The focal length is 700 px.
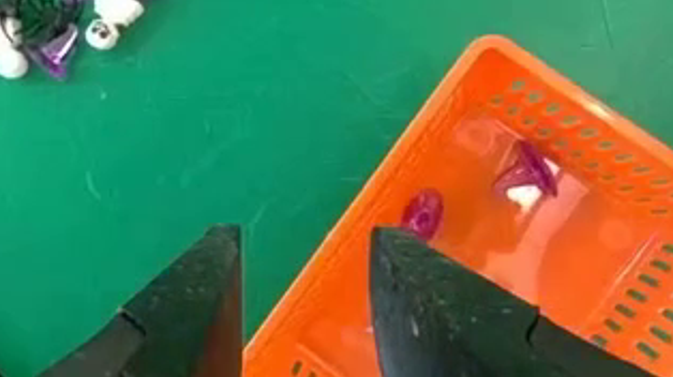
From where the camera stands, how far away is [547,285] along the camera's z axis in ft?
0.940

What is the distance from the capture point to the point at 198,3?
0.952 ft

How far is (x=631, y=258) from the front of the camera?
11.16 inches

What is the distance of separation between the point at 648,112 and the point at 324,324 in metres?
0.151

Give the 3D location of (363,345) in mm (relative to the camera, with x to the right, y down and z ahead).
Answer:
(9, 63, 291)

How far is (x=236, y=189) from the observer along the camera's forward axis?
29.4cm

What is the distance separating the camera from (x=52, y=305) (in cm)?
30.1

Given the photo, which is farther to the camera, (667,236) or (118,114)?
(118,114)

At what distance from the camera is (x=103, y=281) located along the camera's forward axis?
30.0 centimetres

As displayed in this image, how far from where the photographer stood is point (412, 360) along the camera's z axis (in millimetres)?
89

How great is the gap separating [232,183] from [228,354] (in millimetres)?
215

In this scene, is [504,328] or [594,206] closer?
[504,328]

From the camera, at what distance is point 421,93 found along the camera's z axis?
288 millimetres

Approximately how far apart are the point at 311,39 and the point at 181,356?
0.778 feet

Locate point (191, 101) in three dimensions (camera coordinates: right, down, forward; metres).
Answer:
(-0.063, -0.037, 0.293)

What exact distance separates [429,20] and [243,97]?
0.273 feet

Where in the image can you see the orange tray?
[560,247]

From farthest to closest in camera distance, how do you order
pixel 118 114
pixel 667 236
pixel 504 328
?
pixel 118 114, pixel 667 236, pixel 504 328
